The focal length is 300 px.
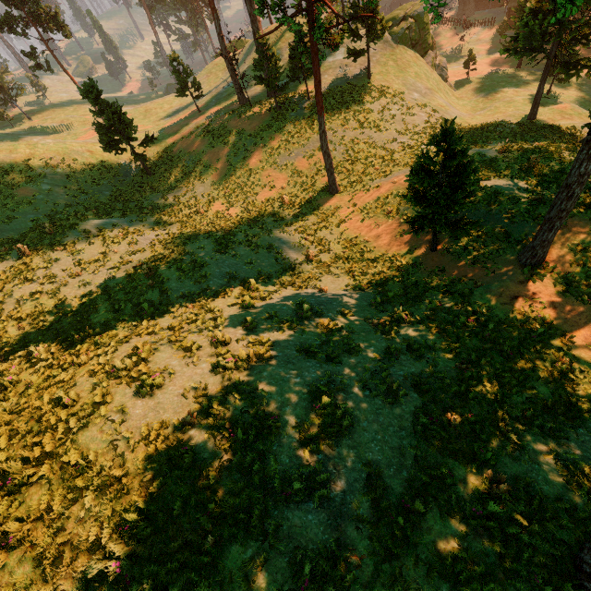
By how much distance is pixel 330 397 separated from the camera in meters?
7.65

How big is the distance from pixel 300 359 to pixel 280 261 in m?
9.38

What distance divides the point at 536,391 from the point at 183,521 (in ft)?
32.5

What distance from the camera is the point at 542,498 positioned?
6.57 m

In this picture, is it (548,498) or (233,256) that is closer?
(548,498)

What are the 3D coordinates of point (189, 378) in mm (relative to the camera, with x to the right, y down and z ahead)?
(-2888, 2257, 8070)

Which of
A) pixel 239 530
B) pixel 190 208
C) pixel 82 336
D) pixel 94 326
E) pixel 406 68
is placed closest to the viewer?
pixel 239 530

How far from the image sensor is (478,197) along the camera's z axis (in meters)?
15.1

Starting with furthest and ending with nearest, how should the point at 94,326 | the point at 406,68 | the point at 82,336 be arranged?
the point at 406,68
the point at 94,326
the point at 82,336

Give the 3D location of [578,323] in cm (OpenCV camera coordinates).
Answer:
(992, 99, 1036)

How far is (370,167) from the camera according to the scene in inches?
977

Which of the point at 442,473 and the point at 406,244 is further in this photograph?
the point at 406,244

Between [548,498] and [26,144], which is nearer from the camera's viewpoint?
[548,498]

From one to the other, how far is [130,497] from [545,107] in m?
49.1

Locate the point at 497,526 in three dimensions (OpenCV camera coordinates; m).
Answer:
(4.18, 4.79, 6.12)

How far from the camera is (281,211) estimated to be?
2373 cm

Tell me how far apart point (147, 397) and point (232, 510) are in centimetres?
344

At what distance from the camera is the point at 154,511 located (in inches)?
223

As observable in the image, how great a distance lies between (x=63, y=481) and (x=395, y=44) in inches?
1883

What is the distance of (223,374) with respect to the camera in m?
8.25

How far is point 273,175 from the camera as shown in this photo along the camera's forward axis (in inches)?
1057

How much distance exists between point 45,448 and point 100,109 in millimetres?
31010

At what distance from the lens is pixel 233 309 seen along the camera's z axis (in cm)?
1281
